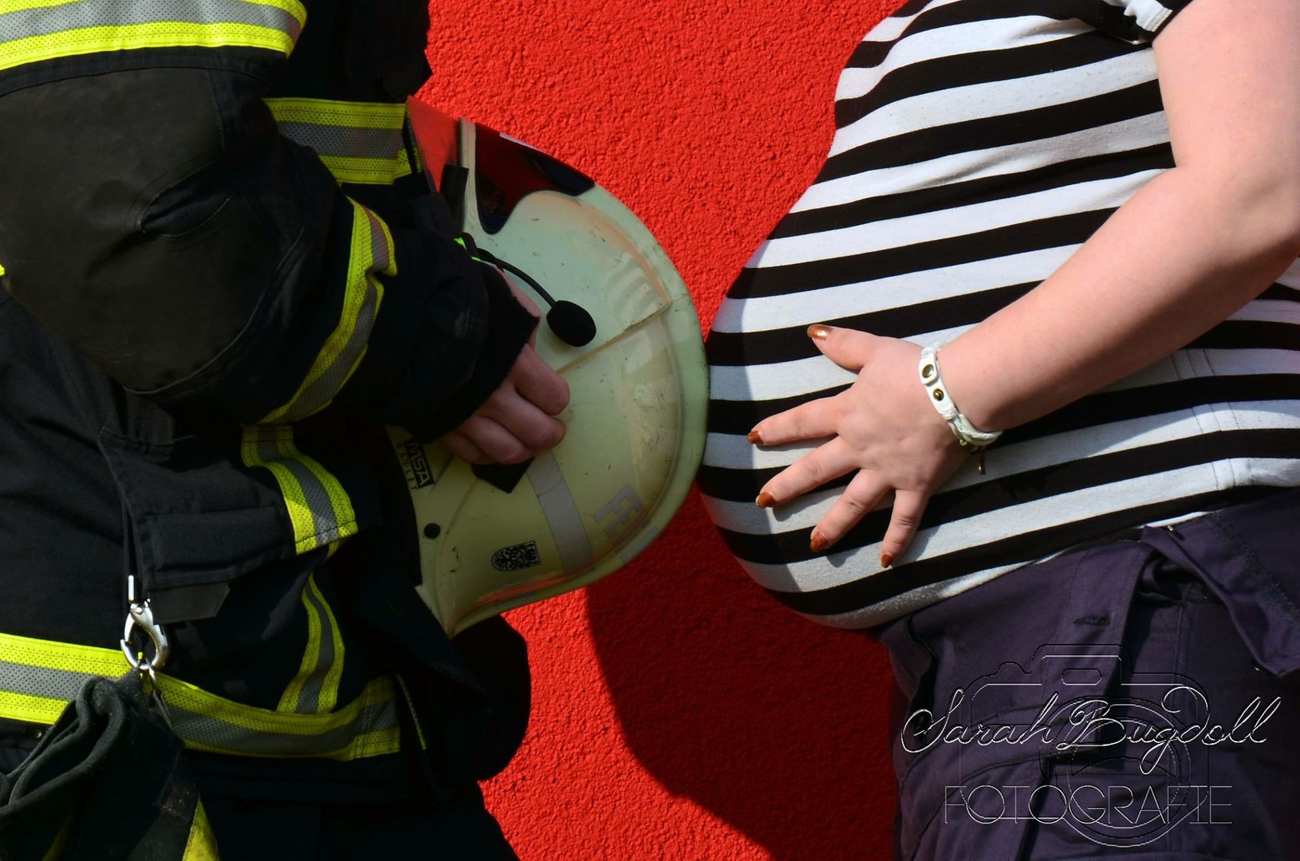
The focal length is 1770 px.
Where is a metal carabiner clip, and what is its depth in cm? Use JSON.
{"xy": [150, 630], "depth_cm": 117.6}
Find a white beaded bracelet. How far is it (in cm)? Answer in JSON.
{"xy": [949, 406], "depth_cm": 127.2}
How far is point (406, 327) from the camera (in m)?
1.207
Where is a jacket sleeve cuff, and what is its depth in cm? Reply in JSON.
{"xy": [437, 339], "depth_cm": 122.0}
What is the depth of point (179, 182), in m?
1.085
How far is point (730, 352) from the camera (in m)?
1.455
